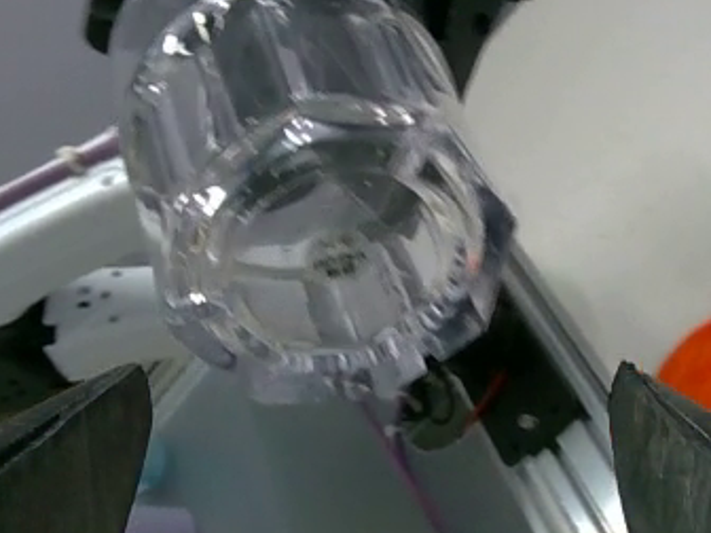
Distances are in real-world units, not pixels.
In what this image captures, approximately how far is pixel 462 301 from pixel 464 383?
47.2 cm

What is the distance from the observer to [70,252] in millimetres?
449

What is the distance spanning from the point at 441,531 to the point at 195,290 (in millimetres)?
500

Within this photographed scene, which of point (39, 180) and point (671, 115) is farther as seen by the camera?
point (671, 115)

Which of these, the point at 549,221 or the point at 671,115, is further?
the point at 549,221

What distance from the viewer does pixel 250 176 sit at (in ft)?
0.469

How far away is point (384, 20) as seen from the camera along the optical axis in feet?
0.574

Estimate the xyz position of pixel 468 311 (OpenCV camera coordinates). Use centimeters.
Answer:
(2.2, 0.9, 16.0)

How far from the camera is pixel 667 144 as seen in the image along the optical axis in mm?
576

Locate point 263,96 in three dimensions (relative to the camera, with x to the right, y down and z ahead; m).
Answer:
(-0.016, -0.031, 0.152)

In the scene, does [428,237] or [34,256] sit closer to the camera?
[428,237]

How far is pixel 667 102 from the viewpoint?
1.933 ft

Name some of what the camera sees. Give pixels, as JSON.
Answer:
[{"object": "glass", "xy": [318, 170]}]

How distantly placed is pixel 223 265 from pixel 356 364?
3.2cm

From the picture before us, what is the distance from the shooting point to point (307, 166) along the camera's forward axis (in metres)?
0.143

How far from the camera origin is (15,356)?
0.504m

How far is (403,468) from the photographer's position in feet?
2.128

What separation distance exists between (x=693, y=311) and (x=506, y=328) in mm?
137
